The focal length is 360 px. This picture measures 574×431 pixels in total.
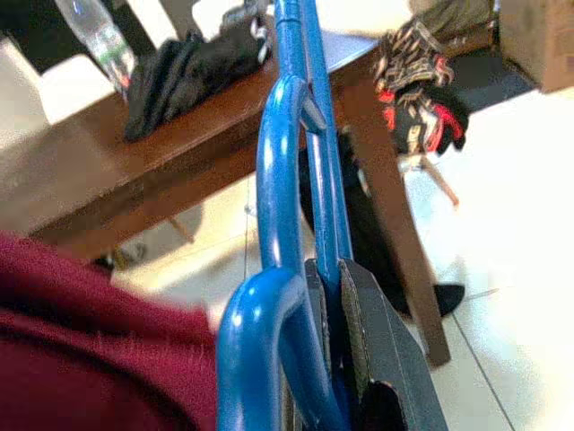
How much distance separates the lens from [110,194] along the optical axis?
43.0cm

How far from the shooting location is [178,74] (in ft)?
1.79

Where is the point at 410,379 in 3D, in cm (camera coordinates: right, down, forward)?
(2.2, 3.0, 6.5)

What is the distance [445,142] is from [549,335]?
50.6 centimetres

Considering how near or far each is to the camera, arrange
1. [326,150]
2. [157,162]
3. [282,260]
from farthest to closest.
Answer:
[157,162] > [326,150] > [282,260]

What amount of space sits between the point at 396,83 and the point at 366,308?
2.945ft

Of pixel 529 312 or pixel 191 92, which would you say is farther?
pixel 529 312

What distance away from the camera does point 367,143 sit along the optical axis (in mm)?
461

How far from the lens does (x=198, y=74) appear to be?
524 mm

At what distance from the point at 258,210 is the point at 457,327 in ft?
3.31

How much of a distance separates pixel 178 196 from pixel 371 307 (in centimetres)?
41.6

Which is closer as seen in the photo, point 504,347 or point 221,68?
point 221,68

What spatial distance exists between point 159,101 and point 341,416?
0.56m

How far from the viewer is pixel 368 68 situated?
402mm

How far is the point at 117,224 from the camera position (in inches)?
18.13

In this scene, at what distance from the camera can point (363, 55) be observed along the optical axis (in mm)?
391

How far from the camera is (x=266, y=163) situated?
0.07 m

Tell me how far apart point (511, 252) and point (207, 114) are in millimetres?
945

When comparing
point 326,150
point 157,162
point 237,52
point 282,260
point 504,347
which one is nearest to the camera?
point 282,260

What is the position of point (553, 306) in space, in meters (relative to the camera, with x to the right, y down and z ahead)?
(0.641, 0.230, 0.871)

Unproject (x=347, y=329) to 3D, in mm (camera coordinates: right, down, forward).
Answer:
(13, 26, 80)

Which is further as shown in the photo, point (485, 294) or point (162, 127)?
point (485, 294)

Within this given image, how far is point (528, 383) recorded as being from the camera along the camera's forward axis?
779 millimetres
